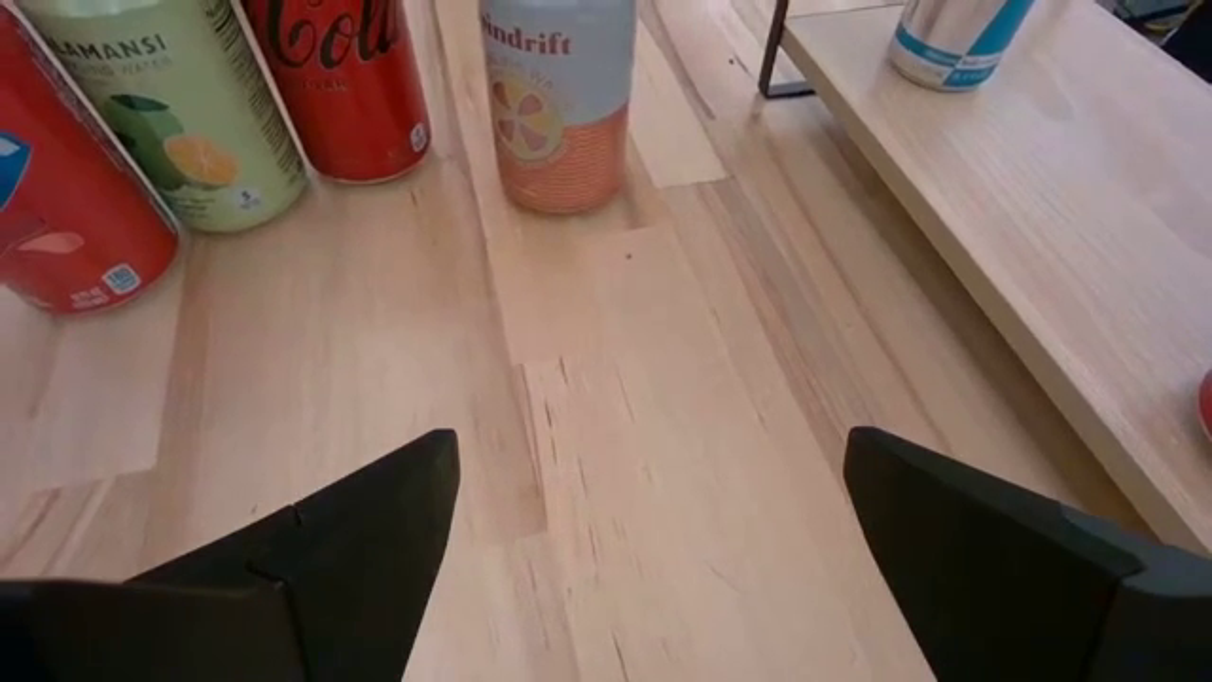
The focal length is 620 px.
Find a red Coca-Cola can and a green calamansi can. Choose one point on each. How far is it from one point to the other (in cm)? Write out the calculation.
Red Coca-Cola can: at (334, 40), depth ≈ 25.3 cm
Green calamansi can: at (158, 57), depth ≈ 22.3 cm
Difference across the image ≈ 5.6 cm
Depth difference = 25.3 - 22.3 = 3.0 cm
Total distance = √(difference across the image² + depth difference²) = √(5.6² + 3.0²) = 6.4 cm
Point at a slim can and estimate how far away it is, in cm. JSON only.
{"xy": [953, 38], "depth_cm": 29.0}
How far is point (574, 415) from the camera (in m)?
0.249
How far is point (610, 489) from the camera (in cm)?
23.2
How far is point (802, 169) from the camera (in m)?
0.341
